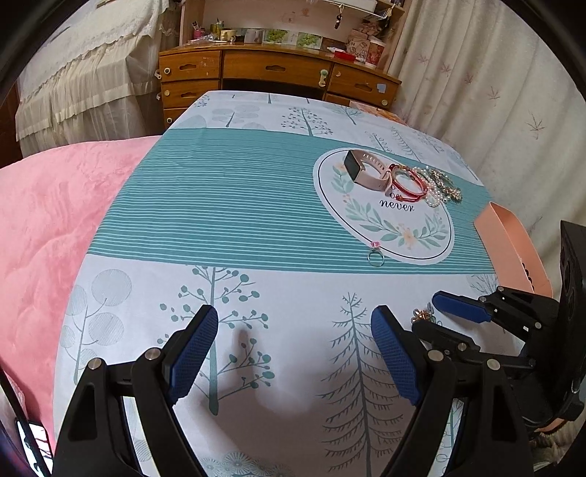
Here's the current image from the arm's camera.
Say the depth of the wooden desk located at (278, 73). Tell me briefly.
About 78.6 cm from the camera.
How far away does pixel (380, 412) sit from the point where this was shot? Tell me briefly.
Around 11.9 cm.
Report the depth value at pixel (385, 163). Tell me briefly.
I'd say 30.3 cm.
